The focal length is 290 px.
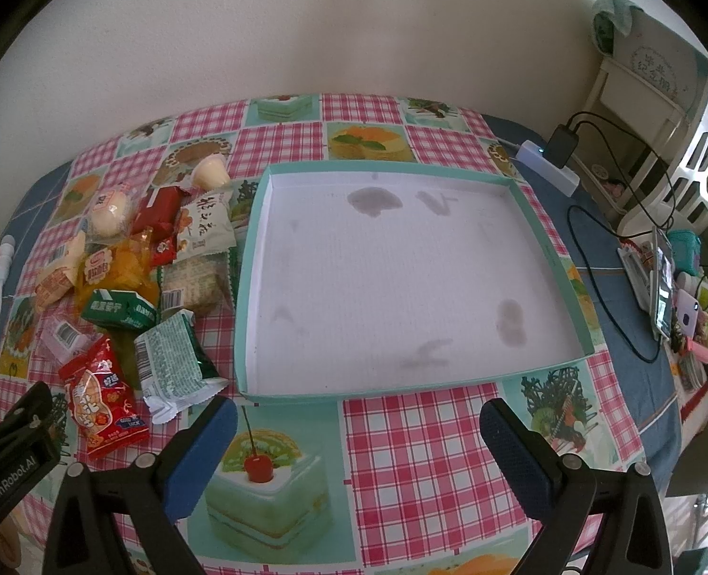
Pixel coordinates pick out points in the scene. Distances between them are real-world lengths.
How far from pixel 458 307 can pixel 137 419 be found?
0.275 meters

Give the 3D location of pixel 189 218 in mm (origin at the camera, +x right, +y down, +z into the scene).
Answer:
(-161, -71, 251)

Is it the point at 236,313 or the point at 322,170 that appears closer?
the point at 236,313

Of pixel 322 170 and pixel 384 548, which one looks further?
pixel 322 170

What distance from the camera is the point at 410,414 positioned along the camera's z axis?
0.621 ft

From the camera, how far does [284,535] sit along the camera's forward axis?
129 millimetres

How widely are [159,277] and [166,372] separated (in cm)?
10.0

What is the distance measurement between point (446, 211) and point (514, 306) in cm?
12.5

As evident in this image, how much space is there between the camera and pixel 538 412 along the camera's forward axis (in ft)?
0.626

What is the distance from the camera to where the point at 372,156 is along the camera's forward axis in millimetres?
348

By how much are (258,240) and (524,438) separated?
0.248 metres

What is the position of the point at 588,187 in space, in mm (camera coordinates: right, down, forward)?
(451, -207, 409)

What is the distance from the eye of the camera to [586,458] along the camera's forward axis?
0.163 metres

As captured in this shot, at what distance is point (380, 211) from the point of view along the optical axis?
0.955 feet

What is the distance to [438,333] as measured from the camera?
224 millimetres

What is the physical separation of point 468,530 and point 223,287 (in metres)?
0.254

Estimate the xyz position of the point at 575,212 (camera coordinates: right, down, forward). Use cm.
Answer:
(34.1, -12.6, 34.9)

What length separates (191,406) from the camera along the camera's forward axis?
0.179 meters

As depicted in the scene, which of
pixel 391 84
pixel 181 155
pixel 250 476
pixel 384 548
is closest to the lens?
pixel 384 548

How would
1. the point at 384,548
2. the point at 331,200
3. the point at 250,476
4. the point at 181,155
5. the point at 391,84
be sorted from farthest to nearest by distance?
the point at 391,84
the point at 181,155
the point at 331,200
the point at 250,476
the point at 384,548

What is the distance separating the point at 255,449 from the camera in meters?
0.167

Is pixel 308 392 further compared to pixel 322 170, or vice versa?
pixel 322 170

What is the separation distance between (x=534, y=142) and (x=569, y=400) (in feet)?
1.679
